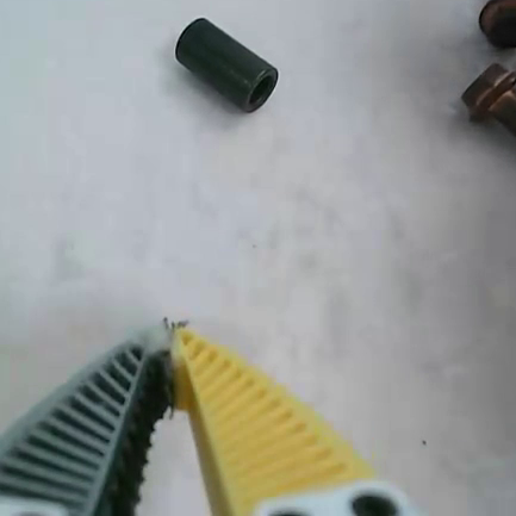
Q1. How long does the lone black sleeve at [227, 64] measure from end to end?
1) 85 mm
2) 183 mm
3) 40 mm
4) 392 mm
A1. 3)

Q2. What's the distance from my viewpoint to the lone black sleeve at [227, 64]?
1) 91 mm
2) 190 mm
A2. 2)

